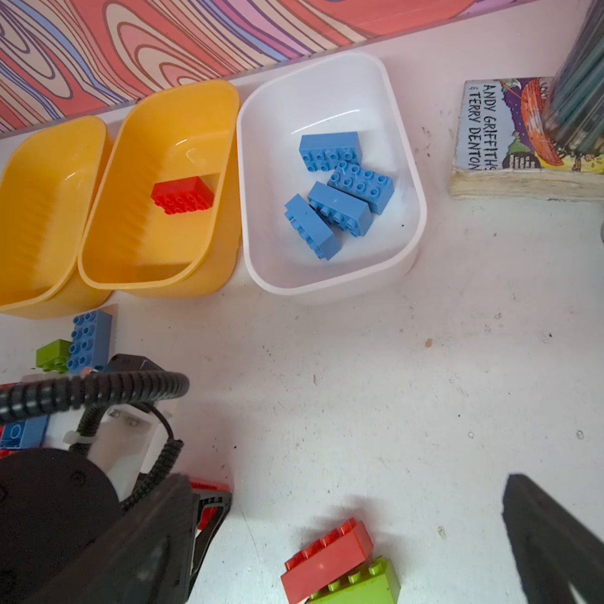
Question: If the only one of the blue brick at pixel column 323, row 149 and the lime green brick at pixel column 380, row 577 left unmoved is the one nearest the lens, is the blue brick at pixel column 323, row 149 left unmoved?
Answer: No

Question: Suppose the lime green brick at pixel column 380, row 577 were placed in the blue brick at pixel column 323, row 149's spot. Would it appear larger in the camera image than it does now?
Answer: No

